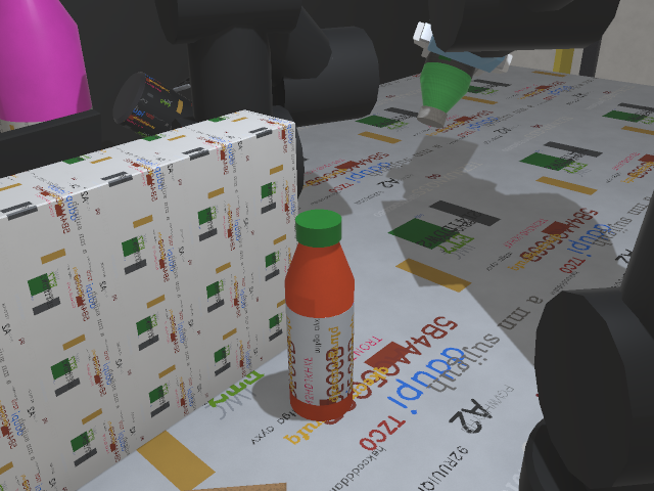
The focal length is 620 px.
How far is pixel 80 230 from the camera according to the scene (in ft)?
1.112

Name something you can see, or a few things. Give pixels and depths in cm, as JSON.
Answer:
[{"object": "bottle", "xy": [320, 319], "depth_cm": 40.4}]

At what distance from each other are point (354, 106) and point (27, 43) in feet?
0.976

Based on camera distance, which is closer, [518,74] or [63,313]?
[63,313]

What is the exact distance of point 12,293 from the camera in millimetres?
320

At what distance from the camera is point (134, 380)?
40.1 centimetres

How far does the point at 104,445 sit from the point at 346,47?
389 mm

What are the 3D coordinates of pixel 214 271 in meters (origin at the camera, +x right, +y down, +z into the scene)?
(-0.078, 0.018, 0.427)

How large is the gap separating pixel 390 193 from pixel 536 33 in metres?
0.398

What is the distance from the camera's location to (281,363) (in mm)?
503

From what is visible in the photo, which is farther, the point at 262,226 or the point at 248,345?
the point at 248,345

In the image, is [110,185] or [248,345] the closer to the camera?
[110,185]

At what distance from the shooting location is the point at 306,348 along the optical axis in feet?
1.368

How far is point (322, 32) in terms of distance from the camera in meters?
0.556

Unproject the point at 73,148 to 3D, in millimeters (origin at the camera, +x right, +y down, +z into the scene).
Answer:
(-171, -65, 417)

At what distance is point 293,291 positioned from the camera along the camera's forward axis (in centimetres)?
40.3

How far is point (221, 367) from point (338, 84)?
0.902ft

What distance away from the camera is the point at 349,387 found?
44.6 centimetres
